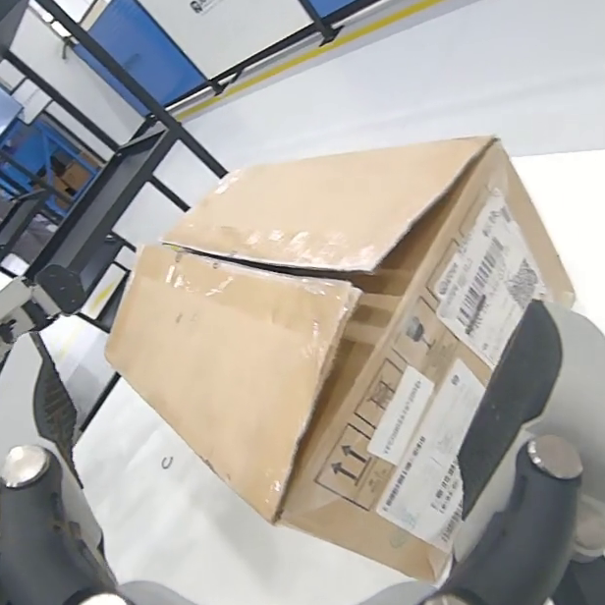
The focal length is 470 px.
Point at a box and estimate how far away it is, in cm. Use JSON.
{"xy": [318, 328], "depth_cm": 24.5}
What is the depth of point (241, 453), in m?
0.246
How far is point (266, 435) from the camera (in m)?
0.237
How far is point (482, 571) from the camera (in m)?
0.061
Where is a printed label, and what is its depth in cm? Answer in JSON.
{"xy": [423, 493], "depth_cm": 27.0}
